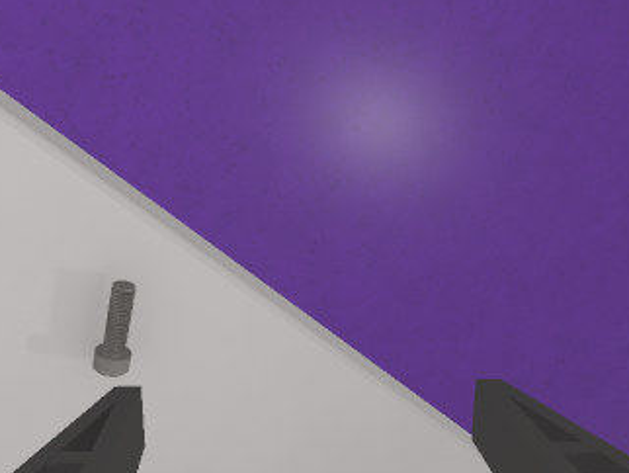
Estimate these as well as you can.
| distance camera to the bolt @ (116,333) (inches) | 6.2 |
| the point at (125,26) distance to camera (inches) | 32.9 |
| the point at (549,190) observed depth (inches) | 48.7 |
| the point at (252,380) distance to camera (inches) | 7.4 |
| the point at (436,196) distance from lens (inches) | 44.7 |
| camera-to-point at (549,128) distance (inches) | 46.6 |
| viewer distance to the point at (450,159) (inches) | 44.1 |
